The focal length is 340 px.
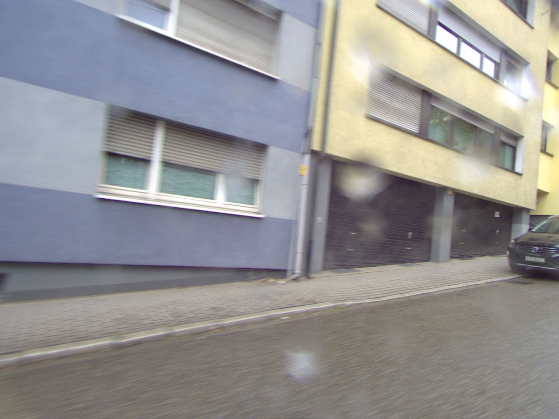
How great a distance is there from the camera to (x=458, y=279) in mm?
7917

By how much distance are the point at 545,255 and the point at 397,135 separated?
4.74 meters

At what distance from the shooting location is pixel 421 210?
1043cm

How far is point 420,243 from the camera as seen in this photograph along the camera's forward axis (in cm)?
1042

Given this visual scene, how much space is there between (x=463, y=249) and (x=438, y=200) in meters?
2.28

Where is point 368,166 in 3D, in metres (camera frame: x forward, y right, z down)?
(8.97, 2.36, -1.10)

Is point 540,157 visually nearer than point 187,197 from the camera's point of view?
No

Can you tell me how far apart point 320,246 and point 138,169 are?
4.19 meters

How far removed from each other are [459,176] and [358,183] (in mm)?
3919

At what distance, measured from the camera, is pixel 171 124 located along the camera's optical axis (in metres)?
6.39

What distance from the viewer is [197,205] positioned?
665 centimetres

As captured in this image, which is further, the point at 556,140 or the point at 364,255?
the point at 556,140

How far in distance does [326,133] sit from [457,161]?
17.1 feet

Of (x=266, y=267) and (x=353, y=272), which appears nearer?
(x=266, y=267)

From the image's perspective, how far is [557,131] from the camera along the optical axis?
565 inches

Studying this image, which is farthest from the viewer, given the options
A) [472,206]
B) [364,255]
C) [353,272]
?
[472,206]

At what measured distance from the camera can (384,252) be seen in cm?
958

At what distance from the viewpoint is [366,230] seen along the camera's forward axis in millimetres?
9221

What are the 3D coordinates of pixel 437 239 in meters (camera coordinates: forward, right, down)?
(10.40, 4.94, 0.90)

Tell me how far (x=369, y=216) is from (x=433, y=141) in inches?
118

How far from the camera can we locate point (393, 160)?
29.6 feet

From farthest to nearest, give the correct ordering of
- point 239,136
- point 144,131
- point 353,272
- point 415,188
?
1. point 415,188
2. point 353,272
3. point 239,136
4. point 144,131

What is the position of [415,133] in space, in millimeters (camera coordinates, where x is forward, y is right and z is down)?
(9520, 3873, -2080)
